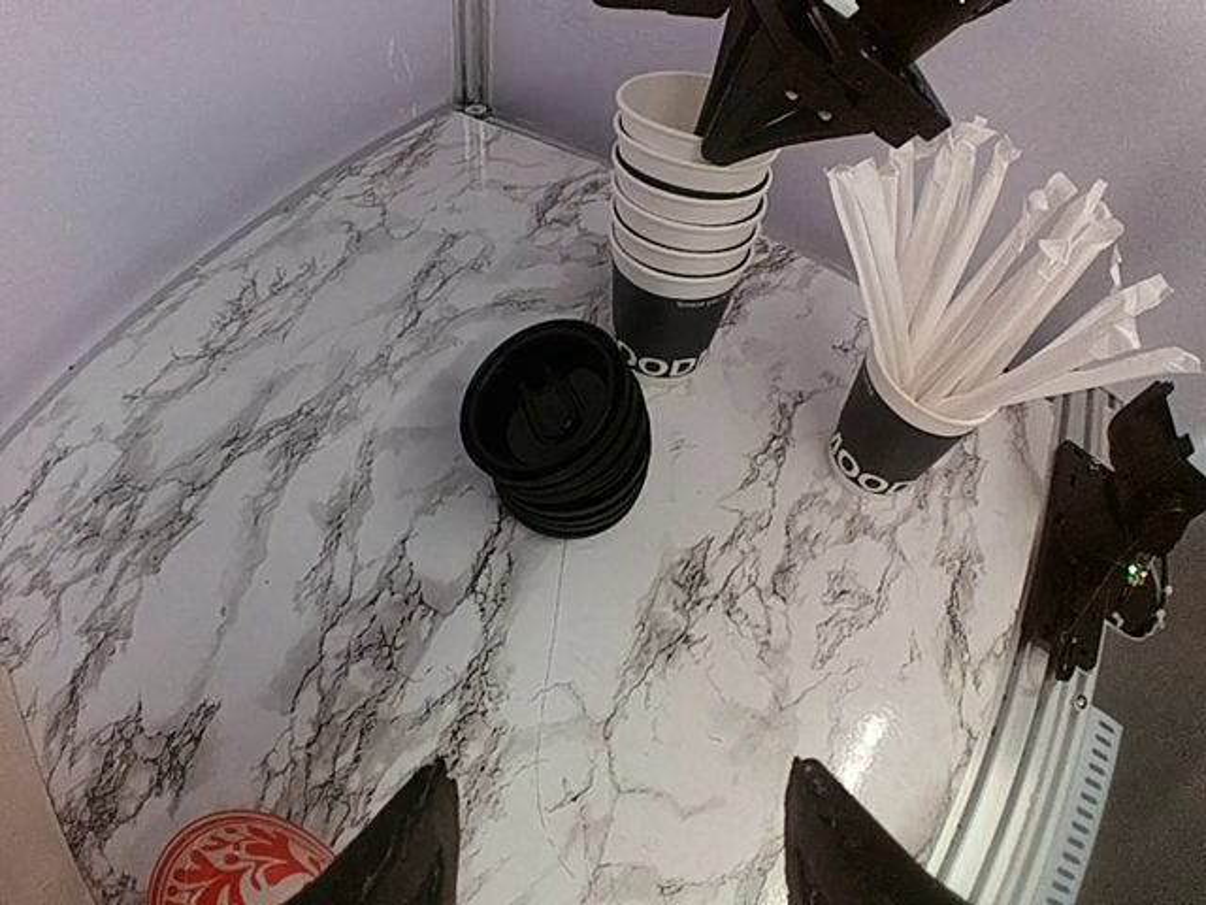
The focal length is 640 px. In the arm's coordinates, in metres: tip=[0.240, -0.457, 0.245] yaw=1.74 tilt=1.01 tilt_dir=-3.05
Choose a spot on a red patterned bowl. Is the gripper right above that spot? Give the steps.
Red patterned bowl: pixel (236, 856)
Going straight down, the gripper lands at: (569, 820)
Error right in the picture ≈ -0.165 m
Error up in the picture ≈ -0.038 m
Picture right, in the arm's axes = (cos(yaw), sin(yaw)) = (cos(1.74), sin(1.74)) = (-0.168, 0.986)
Picture up, in the arm's axes = (-sin(yaw), cos(yaw)) = (-0.986, -0.168)
Move = error right * picture right + error up * picture up = -0.165 * (-0.168, 0.986) + (-0.038) * (-0.986, -0.168) = (0.065, -0.156) m
New position = tip + move = (0.240, -0.457) + (0.065, -0.156) = (0.305, -0.613) m
Distance to move = sqrt(0.065^2 + (-0.156)^2) = 0.169 m
Lined up (within 0.02 m)? 0.169 >= 0.02, so no
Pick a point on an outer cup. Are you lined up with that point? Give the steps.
Outer cup: pixel (668, 315)
Going straight down, the gripper lands at: (569, 820)
Error right in the picture ≈ 0.050 m
Error up in the picture ≈ 0.271 m
Picture right, in the arm's axes = (cos(yaw), sin(yaw)) = (cos(1.74), sin(1.74)) = (-0.168, 0.986)
Picture up, in the arm's axes = (-sin(yaw), cos(yaw)) = (-0.986, -0.168)
Move = error right * picture right + error up * picture up = 0.050 * (-0.168, 0.986) + 0.271 * (-0.986, -0.168) = (-0.276, 0.004) m
New position = tip + move = (0.240, -0.457) + (-0.276, 0.004) = (-0.036, -0.453) m
Distance to move = sqrt((-0.276)^2 + 0.004^2) = 0.276 m
Lined up (within 0.02 m)? 0.276 >= 0.02, so no
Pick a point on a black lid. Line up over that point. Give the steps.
Black lid: pixel (551, 387)
Going straight down, the gripper lands at: (569, 820)
Error right in the picture ≈ -0.017 m
Error up in the picture ≈ 0.205 m
Picture right, in the arm's axes = (cos(yaw), sin(yaw)) = (cos(1.74), sin(1.74)) = (-0.168, 0.986)
Picture up, in the arm's axes = (-sin(yaw), cos(yaw)) = (-0.986, -0.168)
Move = error right * picture right + error up * picture up = -0.017 * (-0.168, 0.986) + 0.205 * (-0.986, -0.168) = (-0.199, -0.051) m
New position = tip + move = (0.240, -0.457) + (-0.199, -0.051) = (0.041, -0.508) m
Distance to move = sqrt((-0.199)^2 + (-0.051)^2) = 0.205 m
Already lined up (within 0.02 m)? 0.205 >= 0.02, so no
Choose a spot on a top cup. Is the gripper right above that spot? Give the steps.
Top cup: pixel (660, 104)
Going straight down, the gripper lands at: (569, 820)
Error right in the picture ≈ 0.035 m
Error up in the picture ≈ 0.345 m
Picture right, in the arm's axes = (cos(yaw), sin(yaw)) = (cos(1.74), sin(1.74)) = (-0.168, 0.986)
Picture up, in the arm's axes = (-sin(yaw), cos(yaw)) = (-0.986, -0.168)
Move = error right * picture right + error up * picture up = 0.035 * (-0.168, 0.986) + 0.345 * (-0.986, -0.168) = (-0.346, -0.023) m
New position = tip + move = (0.240, -0.457) + (-0.346, -0.023) = (-0.106, -0.480) m
Distance to move = sqrt((-0.346)^2 + (-0.023)^2) = 0.347 m
Lined up (within 0.02 m)? 0.347 >= 0.02, so no
